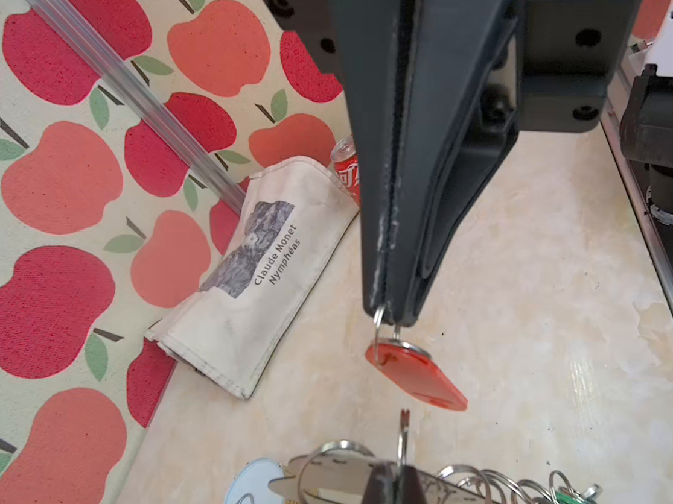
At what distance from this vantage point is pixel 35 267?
0.65 metres

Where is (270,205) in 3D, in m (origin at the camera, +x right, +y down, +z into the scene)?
(-0.103, -0.072, 0.687)

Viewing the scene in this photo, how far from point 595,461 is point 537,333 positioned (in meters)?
0.12

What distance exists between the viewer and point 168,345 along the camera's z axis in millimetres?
573

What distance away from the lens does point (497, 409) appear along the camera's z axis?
0.37 meters

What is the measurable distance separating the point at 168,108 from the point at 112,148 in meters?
0.13

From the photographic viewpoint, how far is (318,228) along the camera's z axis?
664 millimetres

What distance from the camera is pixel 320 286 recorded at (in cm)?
63.4

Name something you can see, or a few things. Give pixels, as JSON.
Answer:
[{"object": "keyring", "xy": [468, 501]}]

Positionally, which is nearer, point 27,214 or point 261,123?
point 27,214

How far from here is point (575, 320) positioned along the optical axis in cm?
37.7

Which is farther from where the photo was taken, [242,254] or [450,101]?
[242,254]

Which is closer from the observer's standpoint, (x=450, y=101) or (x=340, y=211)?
(x=450, y=101)

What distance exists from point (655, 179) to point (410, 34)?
38.8cm

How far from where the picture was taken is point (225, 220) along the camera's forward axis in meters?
0.95

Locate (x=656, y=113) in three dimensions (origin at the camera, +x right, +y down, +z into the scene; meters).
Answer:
(0.265, -0.108, 0.301)

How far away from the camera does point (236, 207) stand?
966mm

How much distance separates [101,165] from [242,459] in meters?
0.53
